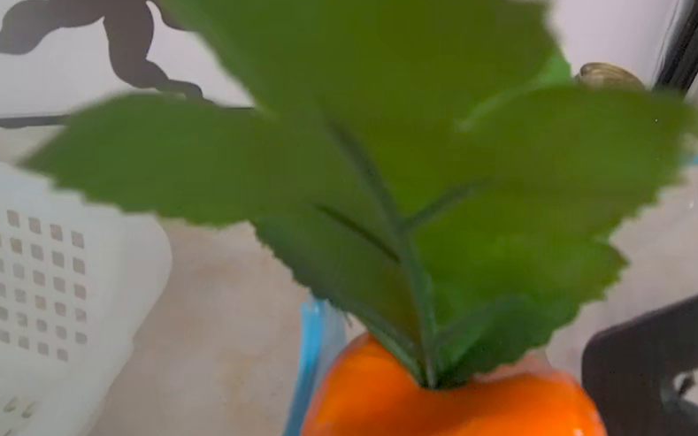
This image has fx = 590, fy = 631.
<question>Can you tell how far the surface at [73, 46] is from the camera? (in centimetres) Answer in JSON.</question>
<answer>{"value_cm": 51.8}</answer>
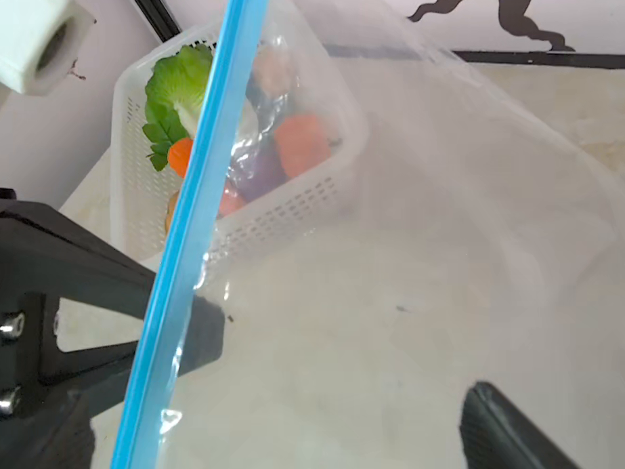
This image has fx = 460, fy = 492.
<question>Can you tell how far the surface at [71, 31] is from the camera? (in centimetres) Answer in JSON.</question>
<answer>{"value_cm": 13.0}</answer>
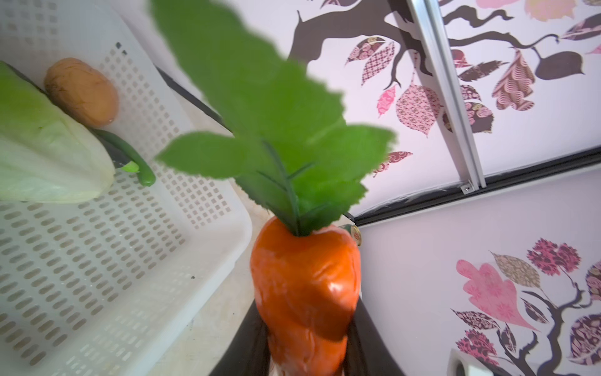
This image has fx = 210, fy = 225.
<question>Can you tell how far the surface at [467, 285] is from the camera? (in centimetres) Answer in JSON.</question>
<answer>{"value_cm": 59.6}</answer>
